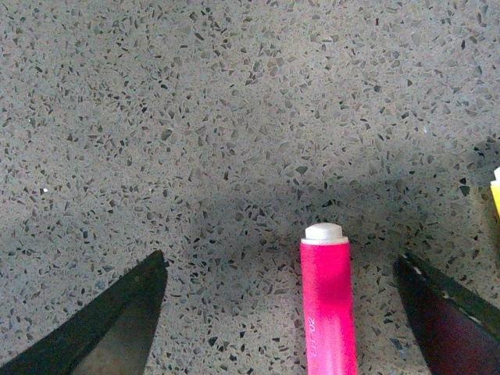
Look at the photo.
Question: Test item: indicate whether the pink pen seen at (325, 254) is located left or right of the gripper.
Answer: Right

